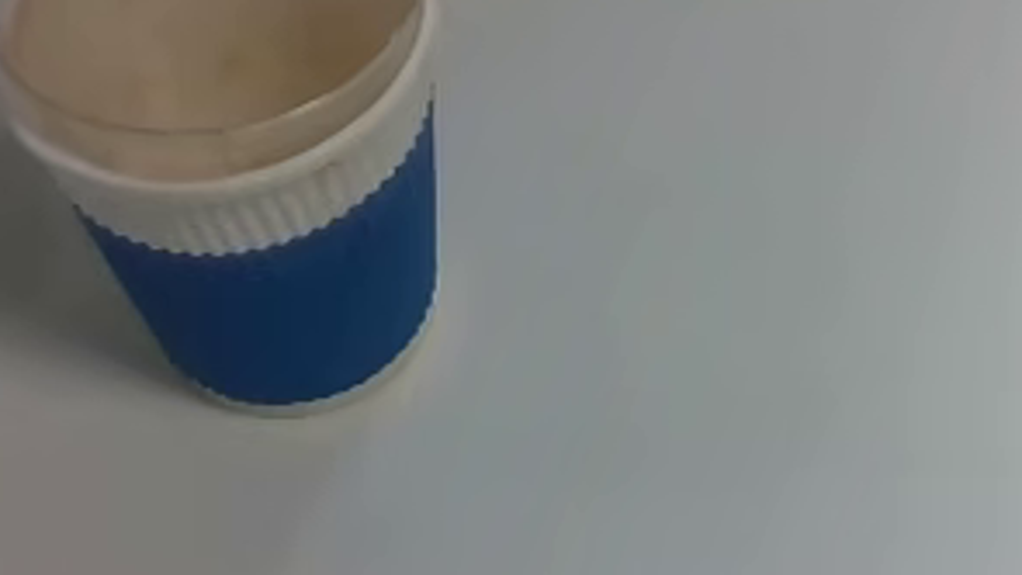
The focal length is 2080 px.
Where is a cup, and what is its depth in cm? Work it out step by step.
Position in the image: (271, 244)
Edges: (5, 116), (431, 116)
Span in the image = 431 - 5 = 426 px
Real span ~ 6.8 cm
Depth = focal length * real span / span in the image = 2080 * 6.8 / 426 = 33.2 cm
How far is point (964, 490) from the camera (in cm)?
38.7
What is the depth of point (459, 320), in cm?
41.3
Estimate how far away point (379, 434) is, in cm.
39.7
